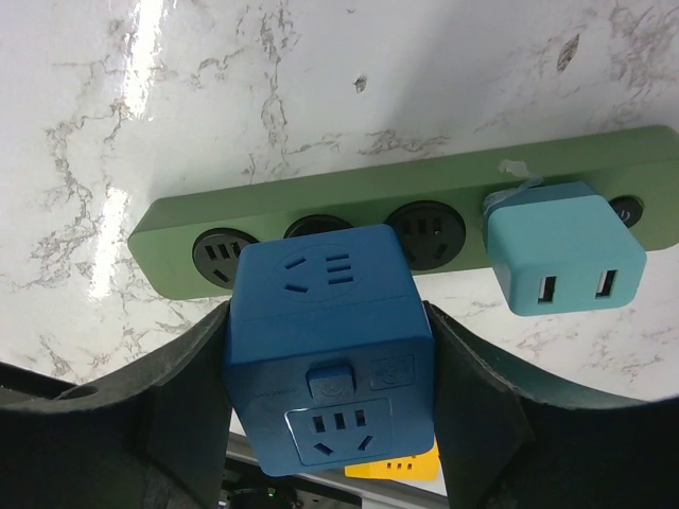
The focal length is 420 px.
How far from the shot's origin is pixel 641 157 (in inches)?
6.20

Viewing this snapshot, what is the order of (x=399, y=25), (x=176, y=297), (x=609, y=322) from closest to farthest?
(x=399, y=25) → (x=176, y=297) → (x=609, y=322)

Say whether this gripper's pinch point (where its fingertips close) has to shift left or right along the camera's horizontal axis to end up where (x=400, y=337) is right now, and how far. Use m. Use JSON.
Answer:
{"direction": "right", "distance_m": 0.019}

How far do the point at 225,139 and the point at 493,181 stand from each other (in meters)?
0.118

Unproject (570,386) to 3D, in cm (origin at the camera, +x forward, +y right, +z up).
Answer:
(7.8, 4.4, -2.5)

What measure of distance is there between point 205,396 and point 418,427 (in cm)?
6.5

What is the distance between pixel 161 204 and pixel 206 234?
1.49 inches

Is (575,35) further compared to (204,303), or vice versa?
(204,303)

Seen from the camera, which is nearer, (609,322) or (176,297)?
(176,297)

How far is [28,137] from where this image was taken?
0.195 m

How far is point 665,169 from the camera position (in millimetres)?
155

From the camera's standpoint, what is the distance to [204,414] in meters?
0.101

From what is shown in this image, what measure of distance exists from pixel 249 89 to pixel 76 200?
0.380 ft

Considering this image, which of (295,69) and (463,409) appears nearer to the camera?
(463,409)

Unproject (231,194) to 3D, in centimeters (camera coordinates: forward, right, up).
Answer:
(20.0, -5.1, 2.9)

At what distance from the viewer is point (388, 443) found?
0.130m

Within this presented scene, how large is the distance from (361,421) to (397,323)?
0.034 m

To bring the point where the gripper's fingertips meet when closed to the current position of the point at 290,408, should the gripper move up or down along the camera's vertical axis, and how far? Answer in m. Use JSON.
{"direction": "down", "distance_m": 0.023}

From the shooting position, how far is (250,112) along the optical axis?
0.595ft

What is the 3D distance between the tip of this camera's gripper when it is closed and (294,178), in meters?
0.079

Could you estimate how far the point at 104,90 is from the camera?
0.585 ft

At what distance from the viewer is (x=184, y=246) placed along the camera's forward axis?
0.635 ft

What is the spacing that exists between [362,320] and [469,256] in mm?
90

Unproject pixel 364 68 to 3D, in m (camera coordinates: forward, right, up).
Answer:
(0.167, 0.011, 0.075)

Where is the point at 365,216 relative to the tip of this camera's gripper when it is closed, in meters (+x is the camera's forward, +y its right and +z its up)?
(0.029, 0.014, 0.037)

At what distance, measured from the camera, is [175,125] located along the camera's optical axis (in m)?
0.187

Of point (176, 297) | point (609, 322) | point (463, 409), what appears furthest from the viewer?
point (609, 322)
